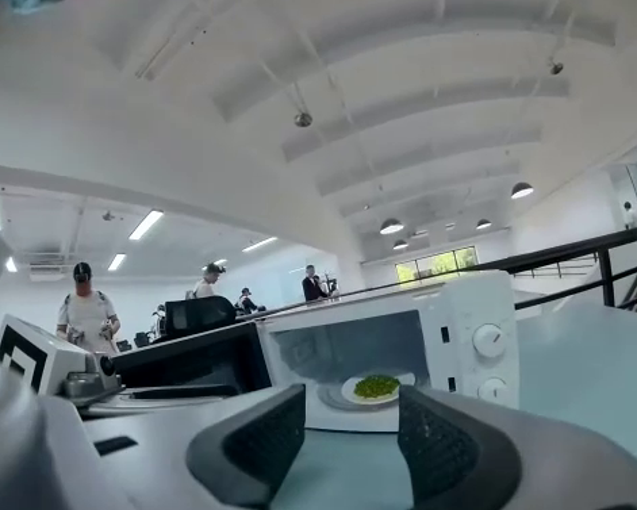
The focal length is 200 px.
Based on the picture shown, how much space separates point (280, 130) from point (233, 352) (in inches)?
138.14

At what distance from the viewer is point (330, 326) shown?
60.0 centimetres

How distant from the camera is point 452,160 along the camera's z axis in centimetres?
377.6

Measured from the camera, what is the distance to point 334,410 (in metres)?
0.319

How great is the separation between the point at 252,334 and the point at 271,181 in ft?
11.603

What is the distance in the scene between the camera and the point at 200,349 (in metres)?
0.281

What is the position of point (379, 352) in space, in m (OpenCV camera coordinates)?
(0.174, 0.283, 0.532)

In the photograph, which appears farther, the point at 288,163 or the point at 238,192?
the point at 288,163

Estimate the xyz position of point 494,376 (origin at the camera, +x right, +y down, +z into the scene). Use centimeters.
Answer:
(21.9, 14.8, 17.1)

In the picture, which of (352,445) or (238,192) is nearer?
(352,445)

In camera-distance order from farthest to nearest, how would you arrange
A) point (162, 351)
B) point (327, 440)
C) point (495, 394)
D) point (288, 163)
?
point (288, 163) → point (327, 440) → point (162, 351) → point (495, 394)

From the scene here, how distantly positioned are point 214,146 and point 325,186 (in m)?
2.592

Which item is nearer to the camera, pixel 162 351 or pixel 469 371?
pixel 469 371

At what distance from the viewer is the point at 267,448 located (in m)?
0.057

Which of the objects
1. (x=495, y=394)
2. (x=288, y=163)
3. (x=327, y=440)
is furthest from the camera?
(x=288, y=163)

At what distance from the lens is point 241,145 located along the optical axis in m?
2.936

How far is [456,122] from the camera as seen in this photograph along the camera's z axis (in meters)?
2.962

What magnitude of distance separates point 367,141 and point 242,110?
2.137 metres

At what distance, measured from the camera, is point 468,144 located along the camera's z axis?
3.352 m

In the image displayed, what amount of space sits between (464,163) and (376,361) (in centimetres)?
512.4

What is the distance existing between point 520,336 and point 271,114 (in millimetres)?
3498

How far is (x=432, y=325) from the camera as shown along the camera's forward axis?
0.245 meters

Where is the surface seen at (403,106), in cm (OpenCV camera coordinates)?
(126.9, -243.1, 278.3)
